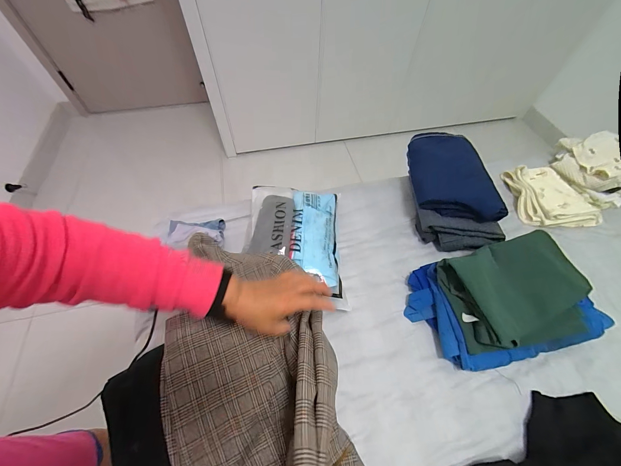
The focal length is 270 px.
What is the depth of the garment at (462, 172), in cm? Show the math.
Edge pixels: (411, 139), (506, 215)
Real size: about 31.9 cm
Apparent size = sqrt((506 - 411)^2 + (215 - 139)^2) = 122 px
Depth = focal length * real size / apparent size = 270 * 31.9 / 122 = 70.6 cm
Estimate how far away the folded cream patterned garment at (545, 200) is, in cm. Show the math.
Edge pixels: (501, 174), (602, 221)
Real size: about 32.5 cm
Apparent size = sqrt((602 - 501)^2 + (221 - 174)^2) = 111 px
Depth = focal length * real size / apparent size = 270 * 32.5 / 111 = 79.1 cm
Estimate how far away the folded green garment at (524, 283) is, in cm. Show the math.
Edge pixels: (456, 318), (587, 278)
Real size: about 28.1 cm
Apparent size = sqrt((587 - 456)^2 + (318 - 278)^2) = 137 px
Depth = focal length * real size / apparent size = 270 * 28.1 / 137 = 55.4 cm
